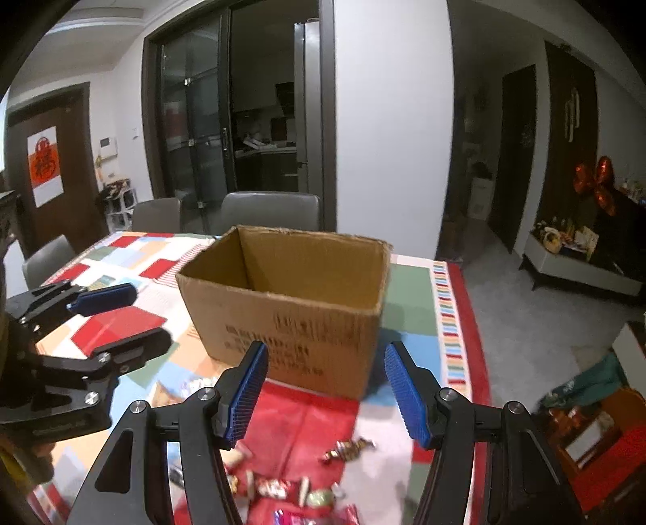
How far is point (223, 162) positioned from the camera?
4.874 feet

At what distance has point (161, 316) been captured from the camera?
0.415 meters

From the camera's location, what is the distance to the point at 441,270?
0.540m

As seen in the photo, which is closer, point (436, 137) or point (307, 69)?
point (436, 137)

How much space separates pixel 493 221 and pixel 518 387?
2.462m

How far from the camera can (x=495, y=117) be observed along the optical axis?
2201 mm

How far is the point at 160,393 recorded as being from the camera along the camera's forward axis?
24.1 centimetres

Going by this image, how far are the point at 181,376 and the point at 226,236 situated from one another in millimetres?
224

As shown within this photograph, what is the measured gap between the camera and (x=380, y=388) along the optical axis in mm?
300

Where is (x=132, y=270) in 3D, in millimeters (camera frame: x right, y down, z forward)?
(-574, -22, 572)

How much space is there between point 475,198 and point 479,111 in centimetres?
131.0

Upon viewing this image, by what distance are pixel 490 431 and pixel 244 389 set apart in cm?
9.3

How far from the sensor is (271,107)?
307.6 cm

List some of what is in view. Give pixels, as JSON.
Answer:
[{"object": "open brown cardboard box", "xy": [291, 295]}, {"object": "scattered foil-wrapped snacks", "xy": [321, 498]}]

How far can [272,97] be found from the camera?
2864 mm

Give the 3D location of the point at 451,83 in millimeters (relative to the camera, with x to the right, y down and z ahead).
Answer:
(614, -955, 825)

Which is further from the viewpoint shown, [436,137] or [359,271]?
[436,137]

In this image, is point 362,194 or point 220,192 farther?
point 220,192
